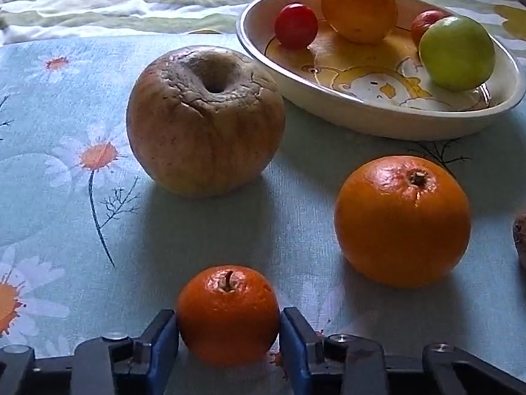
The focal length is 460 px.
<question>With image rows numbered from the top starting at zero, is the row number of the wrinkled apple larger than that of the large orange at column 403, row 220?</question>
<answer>no</answer>
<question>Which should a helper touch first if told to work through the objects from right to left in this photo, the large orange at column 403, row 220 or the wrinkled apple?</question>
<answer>the large orange</answer>
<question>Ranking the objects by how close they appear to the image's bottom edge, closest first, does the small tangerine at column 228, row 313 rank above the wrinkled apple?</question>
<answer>yes</answer>
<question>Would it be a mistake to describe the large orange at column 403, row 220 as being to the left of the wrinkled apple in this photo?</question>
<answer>yes</answer>
